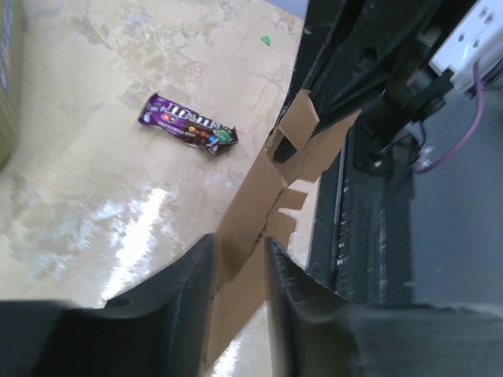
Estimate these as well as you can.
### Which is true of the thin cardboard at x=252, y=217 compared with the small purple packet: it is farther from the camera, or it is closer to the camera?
closer

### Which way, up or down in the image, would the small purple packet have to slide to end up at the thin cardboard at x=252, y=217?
down

